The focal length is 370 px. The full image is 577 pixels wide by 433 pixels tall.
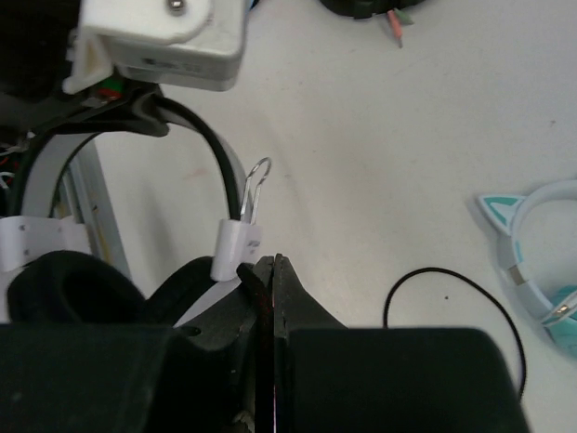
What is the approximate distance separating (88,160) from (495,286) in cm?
49.7

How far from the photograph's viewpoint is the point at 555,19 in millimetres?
474

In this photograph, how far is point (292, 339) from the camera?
3.4cm

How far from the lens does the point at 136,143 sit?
44.4 centimetres

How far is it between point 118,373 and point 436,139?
460mm

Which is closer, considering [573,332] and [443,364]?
[443,364]

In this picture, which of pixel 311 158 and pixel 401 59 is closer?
pixel 311 158

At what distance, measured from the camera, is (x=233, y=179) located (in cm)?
21.0

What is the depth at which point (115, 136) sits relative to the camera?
44.7 cm

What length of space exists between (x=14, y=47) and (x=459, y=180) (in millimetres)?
416

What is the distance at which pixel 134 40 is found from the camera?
106 mm

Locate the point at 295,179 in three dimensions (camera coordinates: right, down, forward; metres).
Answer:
(0.009, -0.043, 0.427)

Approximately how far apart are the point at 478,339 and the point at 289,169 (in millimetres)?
402

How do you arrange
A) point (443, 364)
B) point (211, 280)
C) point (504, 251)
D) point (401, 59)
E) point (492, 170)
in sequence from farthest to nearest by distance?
point (401, 59)
point (492, 170)
point (504, 251)
point (211, 280)
point (443, 364)

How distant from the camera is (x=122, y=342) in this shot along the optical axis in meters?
0.03

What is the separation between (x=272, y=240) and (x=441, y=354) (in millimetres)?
379

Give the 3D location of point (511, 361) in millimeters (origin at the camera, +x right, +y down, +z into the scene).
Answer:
(232, 151, 370)

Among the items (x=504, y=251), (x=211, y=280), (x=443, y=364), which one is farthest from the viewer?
(x=504, y=251)

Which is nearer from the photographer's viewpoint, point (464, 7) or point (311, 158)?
point (311, 158)

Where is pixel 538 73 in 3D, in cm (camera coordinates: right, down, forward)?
(31.5, -18.0, 45.5)

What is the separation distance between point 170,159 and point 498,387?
1.457ft

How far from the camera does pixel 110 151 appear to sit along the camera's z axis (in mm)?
442

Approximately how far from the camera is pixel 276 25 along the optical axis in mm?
482
